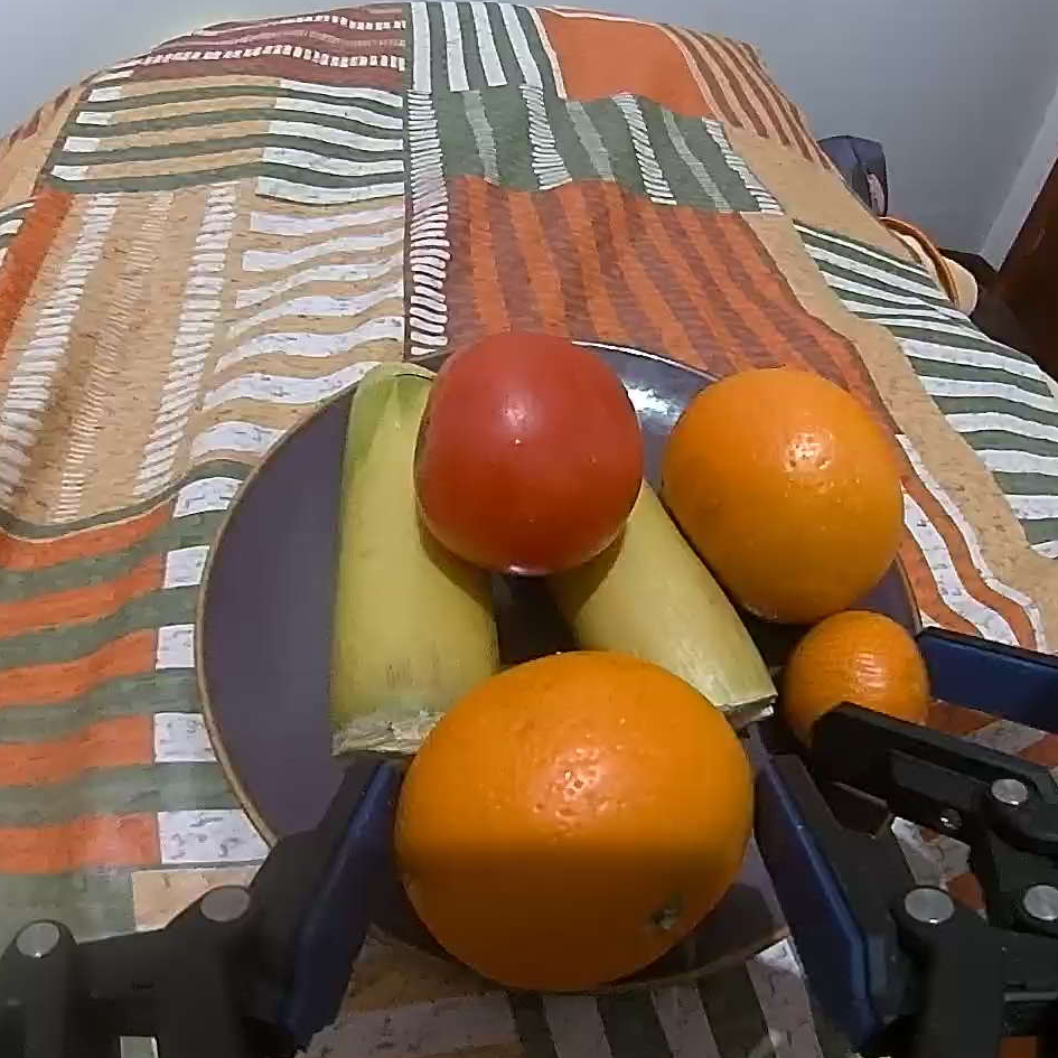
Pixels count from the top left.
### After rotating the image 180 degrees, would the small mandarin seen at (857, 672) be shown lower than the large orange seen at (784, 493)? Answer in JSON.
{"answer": "no"}

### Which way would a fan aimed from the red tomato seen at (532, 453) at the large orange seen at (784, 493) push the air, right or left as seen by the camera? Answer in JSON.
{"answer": "right"}

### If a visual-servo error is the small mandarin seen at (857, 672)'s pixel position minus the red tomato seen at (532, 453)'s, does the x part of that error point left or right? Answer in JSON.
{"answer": "right"}

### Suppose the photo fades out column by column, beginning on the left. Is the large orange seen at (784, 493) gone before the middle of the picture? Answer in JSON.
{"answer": "no"}

